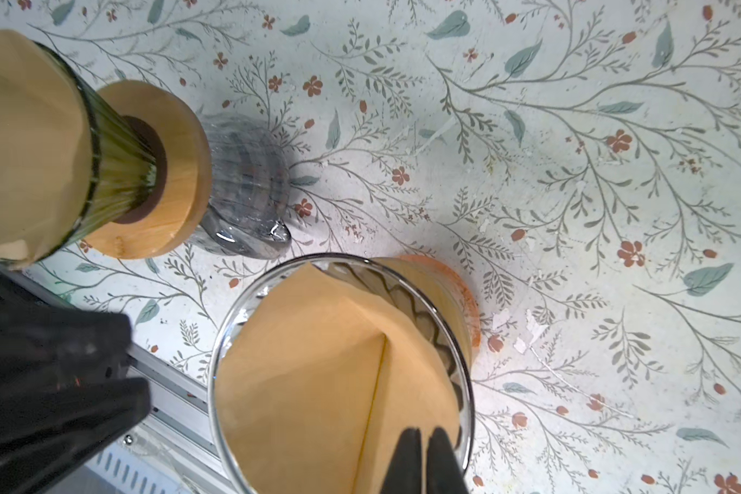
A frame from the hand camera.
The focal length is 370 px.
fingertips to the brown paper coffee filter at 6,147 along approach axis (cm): 9.6
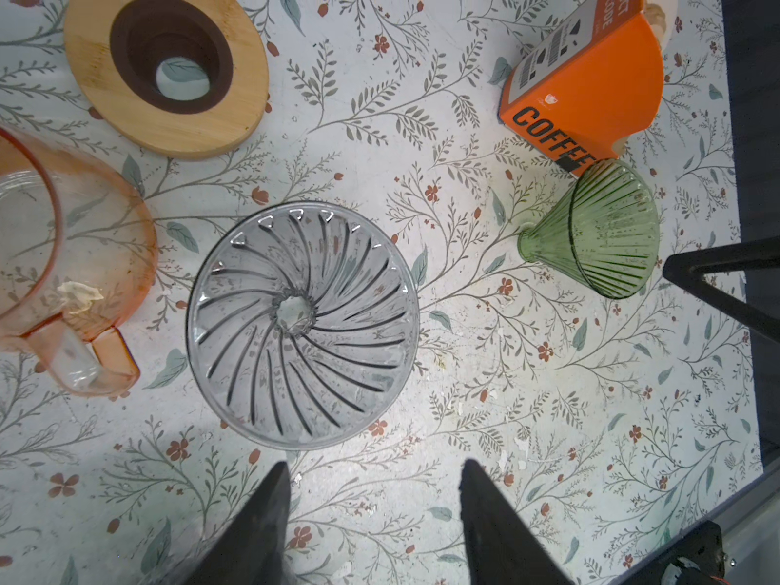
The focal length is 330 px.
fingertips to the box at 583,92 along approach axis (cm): 22.2
